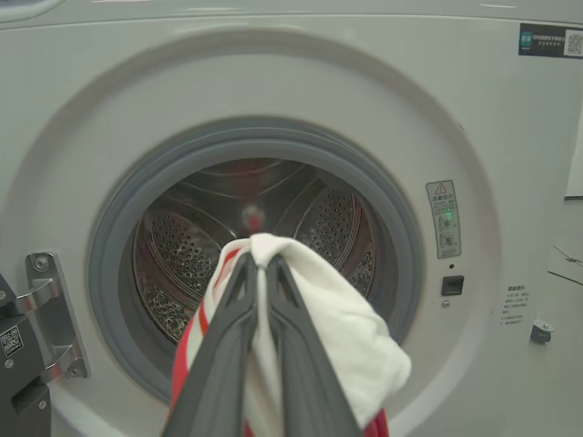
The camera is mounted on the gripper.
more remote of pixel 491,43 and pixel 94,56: pixel 491,43
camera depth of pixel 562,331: 96.5cm
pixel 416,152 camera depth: 25.9cm
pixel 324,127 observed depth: 24.2cm
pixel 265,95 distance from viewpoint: 22.8cm
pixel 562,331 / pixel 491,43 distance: 114.5cm
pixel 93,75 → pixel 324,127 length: 17.4cm
